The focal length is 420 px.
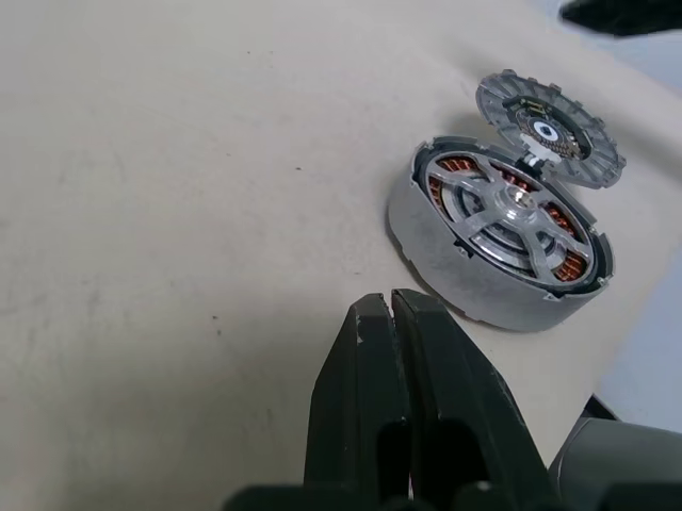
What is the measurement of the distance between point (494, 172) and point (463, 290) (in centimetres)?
6.1

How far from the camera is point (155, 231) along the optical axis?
12.6cm

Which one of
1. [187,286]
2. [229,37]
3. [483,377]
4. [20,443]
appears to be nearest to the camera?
[483,377]

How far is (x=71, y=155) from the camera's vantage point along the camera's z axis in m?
0.132

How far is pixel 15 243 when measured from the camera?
11.1 cm

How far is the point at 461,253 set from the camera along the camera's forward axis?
0.146 meters

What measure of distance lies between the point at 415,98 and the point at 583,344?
157mm

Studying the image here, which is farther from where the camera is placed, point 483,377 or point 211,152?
point 211,152

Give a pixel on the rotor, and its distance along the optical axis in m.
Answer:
(510, 208), 0.168 m

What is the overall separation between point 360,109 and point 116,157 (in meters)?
0.120

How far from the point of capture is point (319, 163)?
174mm

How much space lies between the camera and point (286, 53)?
217 mm

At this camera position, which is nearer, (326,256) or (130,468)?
(130,468)

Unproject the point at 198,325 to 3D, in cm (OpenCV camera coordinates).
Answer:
(-3.9, 1.9, 11.6)

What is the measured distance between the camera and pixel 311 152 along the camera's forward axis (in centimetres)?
17.6

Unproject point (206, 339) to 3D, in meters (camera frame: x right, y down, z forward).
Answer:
(-0.037, 0.023, 0.115)

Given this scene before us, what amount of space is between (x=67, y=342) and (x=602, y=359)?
18.4 cm

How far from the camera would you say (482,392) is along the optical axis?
66mm
